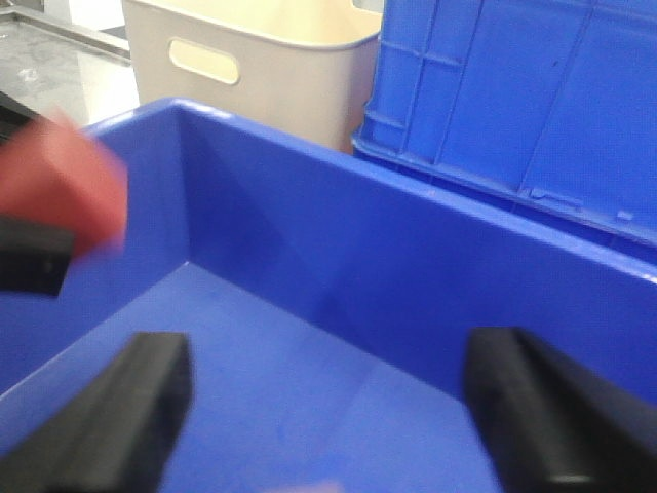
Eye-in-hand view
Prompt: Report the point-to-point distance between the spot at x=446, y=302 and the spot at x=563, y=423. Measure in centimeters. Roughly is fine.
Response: 31 cm

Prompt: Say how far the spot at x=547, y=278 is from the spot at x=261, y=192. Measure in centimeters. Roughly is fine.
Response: 23 cm

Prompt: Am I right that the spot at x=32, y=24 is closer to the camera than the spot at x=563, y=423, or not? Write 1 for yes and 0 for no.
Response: 0

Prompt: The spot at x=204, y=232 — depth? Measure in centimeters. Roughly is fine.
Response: 49 cm

